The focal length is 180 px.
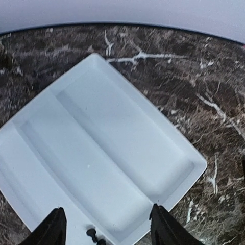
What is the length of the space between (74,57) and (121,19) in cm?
15.9

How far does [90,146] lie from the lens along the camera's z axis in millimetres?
272

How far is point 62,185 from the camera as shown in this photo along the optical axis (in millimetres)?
250

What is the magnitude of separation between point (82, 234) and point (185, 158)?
20.9cm

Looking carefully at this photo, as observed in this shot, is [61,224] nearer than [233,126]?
Yes

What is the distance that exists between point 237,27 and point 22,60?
1.801 ft

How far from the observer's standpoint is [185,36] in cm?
37.0

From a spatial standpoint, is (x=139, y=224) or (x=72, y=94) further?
(x=72, y=94)

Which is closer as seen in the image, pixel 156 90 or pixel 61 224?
pixel 61 224

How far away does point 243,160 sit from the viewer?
29.4cm

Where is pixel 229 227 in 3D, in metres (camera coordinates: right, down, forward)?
(0.211, 0.199, 0.253)

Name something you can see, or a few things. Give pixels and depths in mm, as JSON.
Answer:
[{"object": "white tray", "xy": [98, 153], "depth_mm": 271}]

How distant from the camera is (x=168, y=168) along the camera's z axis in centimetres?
27.5

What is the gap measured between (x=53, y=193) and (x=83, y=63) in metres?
0.221

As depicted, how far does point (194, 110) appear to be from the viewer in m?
0.313

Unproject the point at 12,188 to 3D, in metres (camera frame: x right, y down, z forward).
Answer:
(-0.180, 0.111, 0.236)

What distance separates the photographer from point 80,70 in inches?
11.45

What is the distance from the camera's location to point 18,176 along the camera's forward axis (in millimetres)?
245
